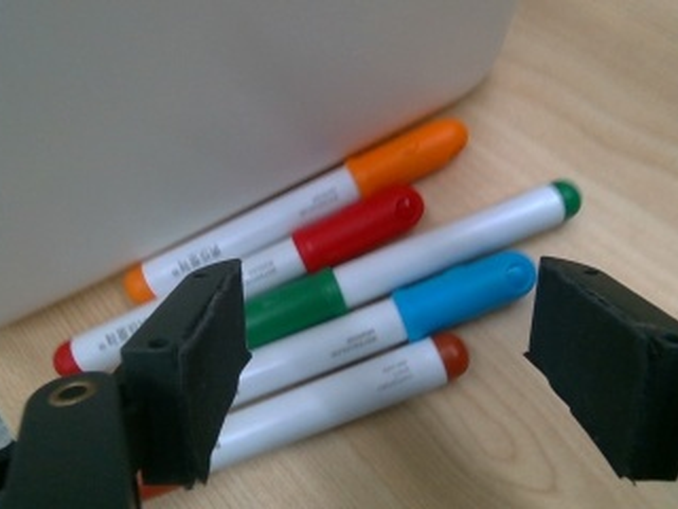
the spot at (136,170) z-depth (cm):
12.2
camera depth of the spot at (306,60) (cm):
11.7
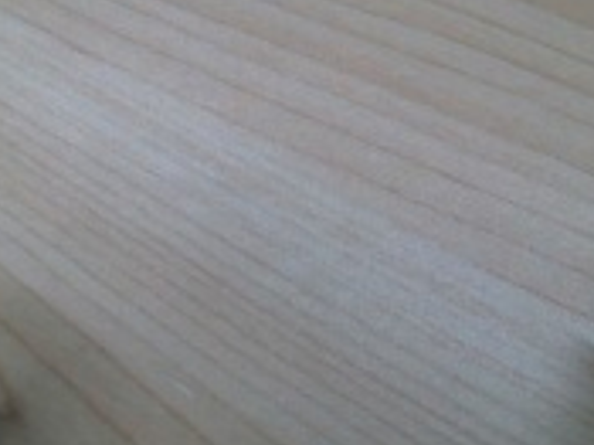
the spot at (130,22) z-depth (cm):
12.9
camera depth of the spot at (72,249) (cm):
10.7
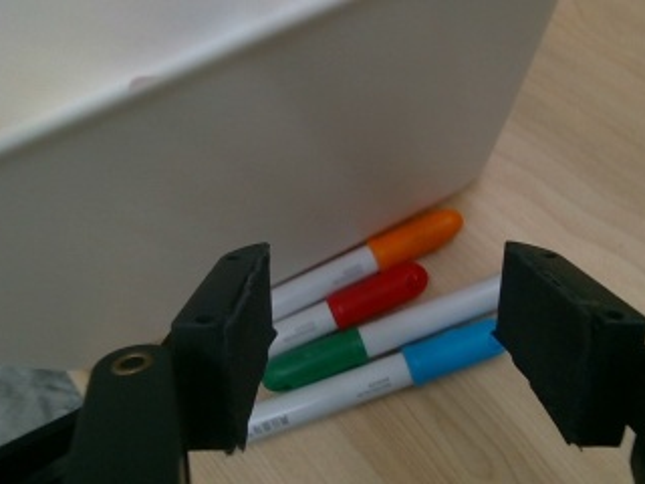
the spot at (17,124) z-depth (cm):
25.4
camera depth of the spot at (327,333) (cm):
19.6
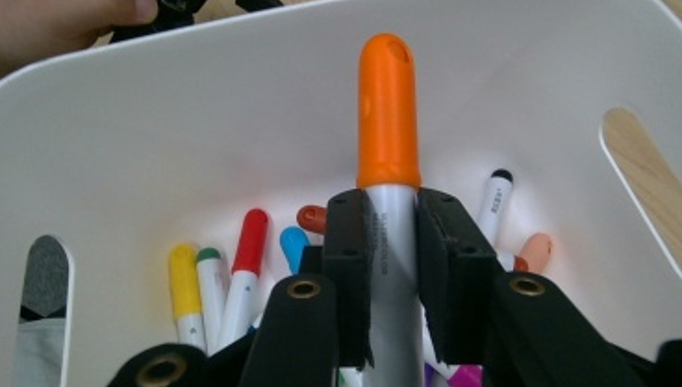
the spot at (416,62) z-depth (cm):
19.7
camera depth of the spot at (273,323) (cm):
6.2
